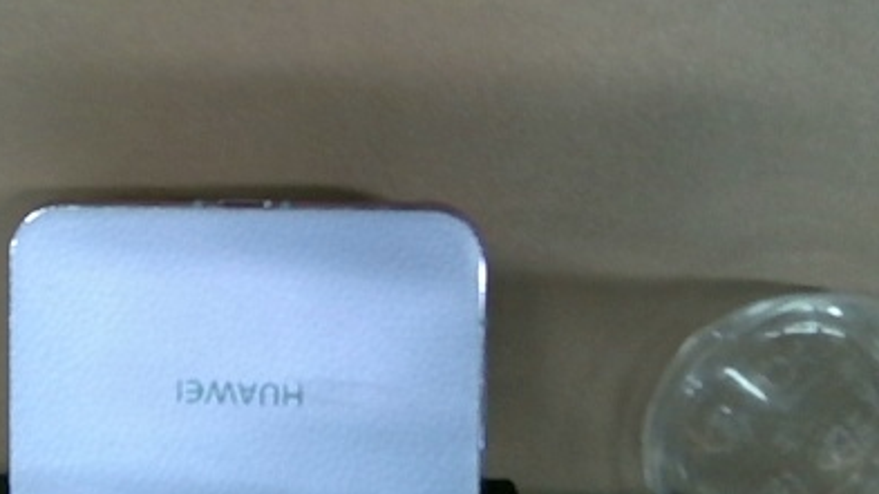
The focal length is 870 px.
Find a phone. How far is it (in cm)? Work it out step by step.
Position in the image: (247, 383)
Opposite edges: (12, 466), (479, 466)
Size in pixels = 479 - 12 = 467 px
Physical size ≈ 7.4 cm
Distance from the camera = focal length × physical size / size in pixels = 870 × 7.4 / 467 = 13.8 cm
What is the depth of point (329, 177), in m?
0.16
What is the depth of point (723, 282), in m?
0.17
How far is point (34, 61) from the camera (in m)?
0.15
